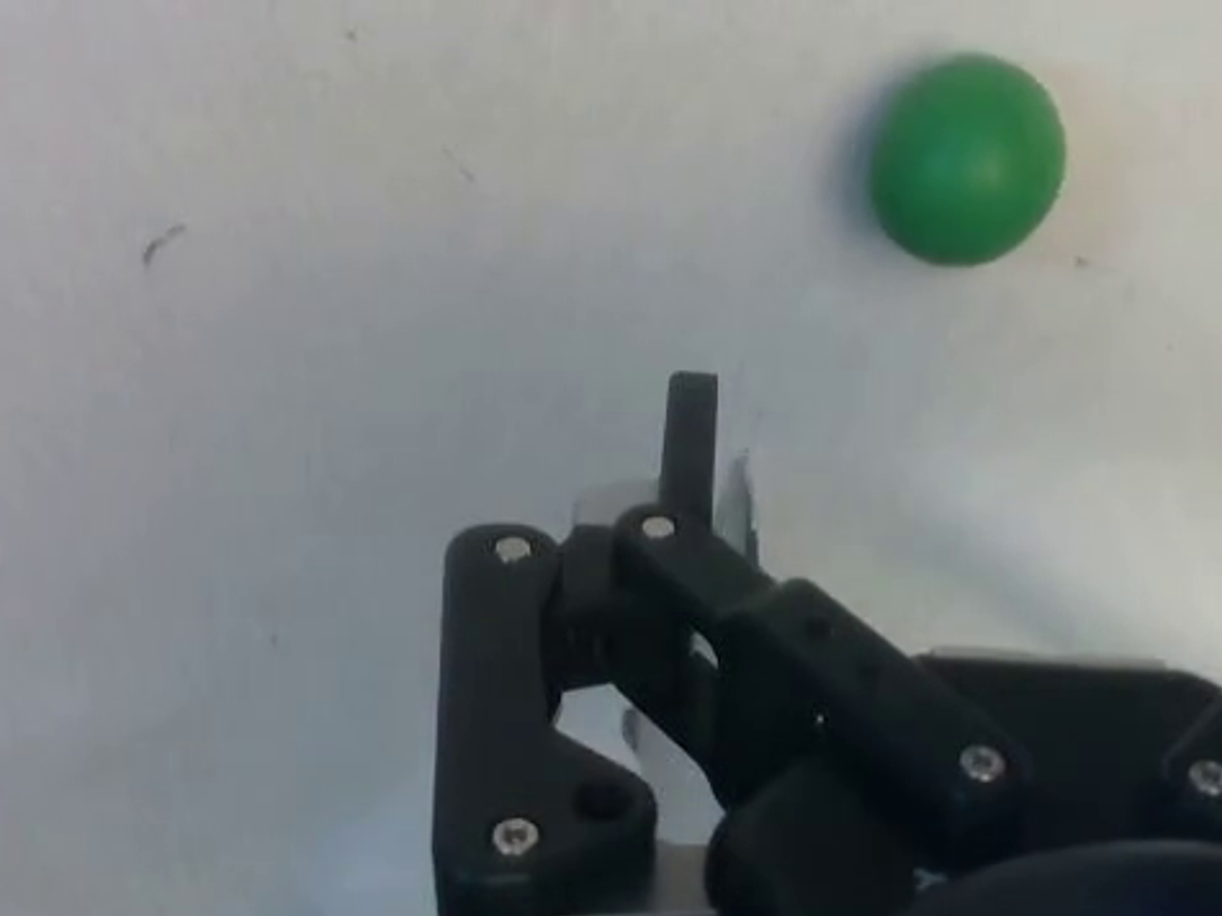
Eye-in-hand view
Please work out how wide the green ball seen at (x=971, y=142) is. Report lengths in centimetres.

4.0 cm

